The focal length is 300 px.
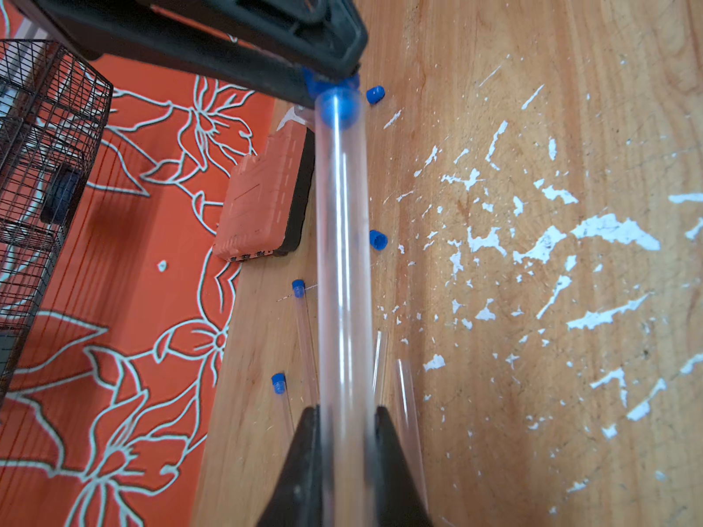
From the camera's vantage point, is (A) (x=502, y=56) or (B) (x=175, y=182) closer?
(A) (x=502, y=56)

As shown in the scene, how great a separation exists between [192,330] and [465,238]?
0.547 meters

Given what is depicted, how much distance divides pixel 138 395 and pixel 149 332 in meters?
0.099

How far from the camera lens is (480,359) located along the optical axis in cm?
20.2

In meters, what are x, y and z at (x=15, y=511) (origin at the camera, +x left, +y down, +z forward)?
(0.456, 0.315, 0.416)

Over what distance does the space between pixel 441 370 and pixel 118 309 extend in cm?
54.7

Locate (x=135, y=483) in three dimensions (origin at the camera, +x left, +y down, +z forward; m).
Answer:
(0.355, 0.338, 0.499)

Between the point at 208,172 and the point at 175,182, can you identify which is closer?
the point at 175,182

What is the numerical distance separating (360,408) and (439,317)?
174 mm

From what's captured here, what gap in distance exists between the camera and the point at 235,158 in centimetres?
67.6

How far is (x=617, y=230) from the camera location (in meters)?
0.160

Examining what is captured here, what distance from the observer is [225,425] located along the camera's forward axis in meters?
0.492

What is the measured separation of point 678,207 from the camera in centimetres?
14.4

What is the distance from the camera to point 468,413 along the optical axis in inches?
7.89

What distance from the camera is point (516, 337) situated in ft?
0.617

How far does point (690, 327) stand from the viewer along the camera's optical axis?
0.134 meters

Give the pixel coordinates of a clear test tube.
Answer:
[340,273]
